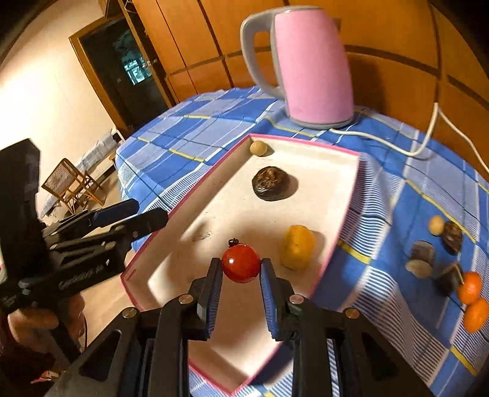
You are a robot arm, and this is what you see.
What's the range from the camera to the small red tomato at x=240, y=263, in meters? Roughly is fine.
Approx. 0.11 m.

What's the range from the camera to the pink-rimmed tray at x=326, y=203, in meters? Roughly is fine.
Approx. 0.21 m.

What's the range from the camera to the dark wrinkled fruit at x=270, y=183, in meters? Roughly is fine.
Approx. 0.22 m.

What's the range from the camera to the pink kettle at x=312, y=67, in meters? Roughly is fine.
Approx. 0.22 m.

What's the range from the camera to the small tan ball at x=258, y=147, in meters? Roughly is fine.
Approx. 0.29 m.

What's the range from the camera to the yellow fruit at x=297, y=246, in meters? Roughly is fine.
Approx. 0.16 m.

